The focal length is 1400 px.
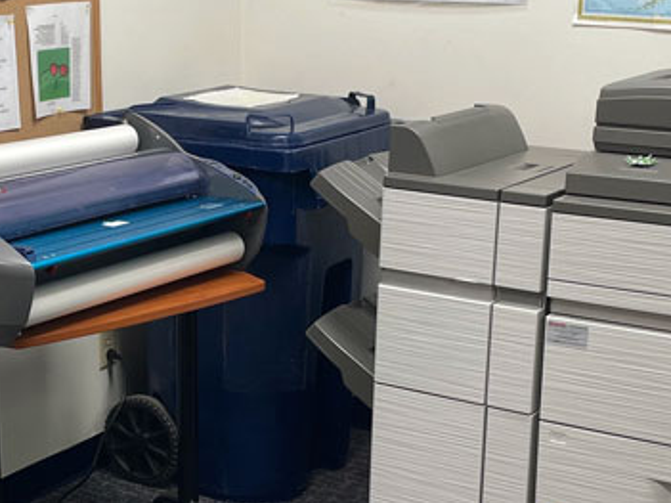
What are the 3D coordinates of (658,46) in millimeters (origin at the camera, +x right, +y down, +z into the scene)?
(761, -483, 3551)

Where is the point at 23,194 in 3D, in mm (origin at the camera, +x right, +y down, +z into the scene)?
(-600, -114, 2662)

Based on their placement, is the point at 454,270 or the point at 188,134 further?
the point at 188,134

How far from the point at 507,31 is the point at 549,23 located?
0.11 meters

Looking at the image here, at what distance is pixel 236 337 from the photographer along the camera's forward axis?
3.52 m

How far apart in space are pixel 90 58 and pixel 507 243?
128 cm

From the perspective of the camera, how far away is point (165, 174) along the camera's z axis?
2.95 meters

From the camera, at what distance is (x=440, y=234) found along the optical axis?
2940 millimetres

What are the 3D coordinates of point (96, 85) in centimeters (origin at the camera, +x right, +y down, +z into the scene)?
(-62, -43, 360)

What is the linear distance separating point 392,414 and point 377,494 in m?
0.19

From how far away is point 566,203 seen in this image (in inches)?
110

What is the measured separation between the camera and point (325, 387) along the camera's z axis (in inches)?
148

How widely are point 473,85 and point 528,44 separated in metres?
0.18

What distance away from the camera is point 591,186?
9.16ft

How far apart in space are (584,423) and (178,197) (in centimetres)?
95

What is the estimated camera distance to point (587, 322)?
9.31 ft

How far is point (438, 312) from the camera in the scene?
2972 mm

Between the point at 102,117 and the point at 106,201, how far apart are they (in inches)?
28.6

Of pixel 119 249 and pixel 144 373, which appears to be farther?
pixel 144 373

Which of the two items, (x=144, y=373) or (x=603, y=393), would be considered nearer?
(x=603, y=393)

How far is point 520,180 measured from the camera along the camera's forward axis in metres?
2.94
